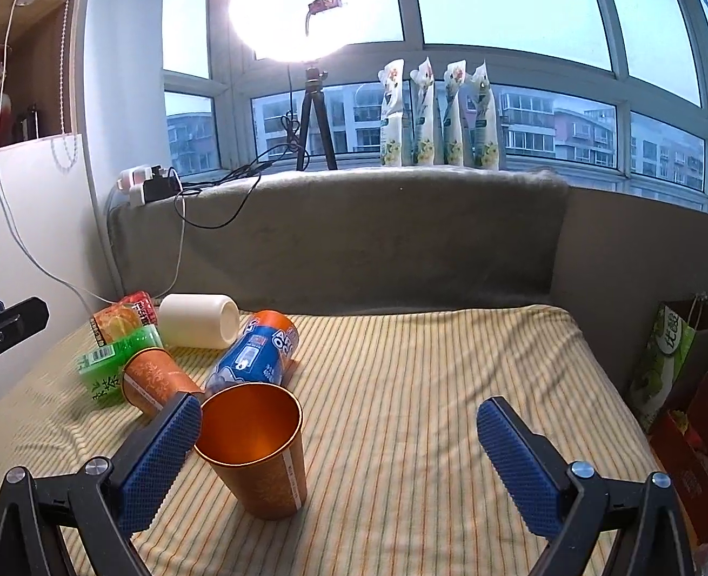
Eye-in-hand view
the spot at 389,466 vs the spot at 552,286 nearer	the spot at 389,466
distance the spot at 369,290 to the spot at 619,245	44.0 cm
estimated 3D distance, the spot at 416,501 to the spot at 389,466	4.0 cm
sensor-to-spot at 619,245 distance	42.6 cm
